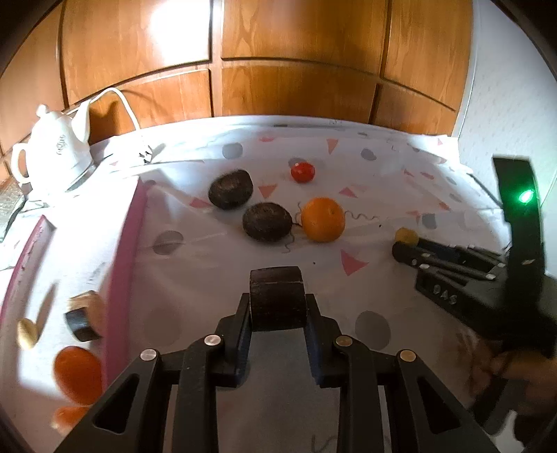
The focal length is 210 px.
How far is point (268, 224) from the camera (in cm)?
17.7
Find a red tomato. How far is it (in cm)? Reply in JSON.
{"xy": [302, 172], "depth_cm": 25.8}
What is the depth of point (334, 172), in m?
0.29
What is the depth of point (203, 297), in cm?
14.2
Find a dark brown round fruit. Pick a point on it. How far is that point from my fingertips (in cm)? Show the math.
Where the fingertips would meet: pixel (276, 298), depth ~ 13.1 cm
Dark brown round fruit: pixel (267, 222), depth ~ 17.8 cm
Ahead = object depth - fingertip depth = 17.8 - 13.1 = 4.7 cm
Right of the fingertips ~ -0.7 cm
Down from the fingertips ~ -5.2 cm
Distance = sqrt(ahead**2 + right**2 + down**2) = sqrt(4.7**2 + (-0.7)**2 + (-5.2)**2) = 7.0 cm
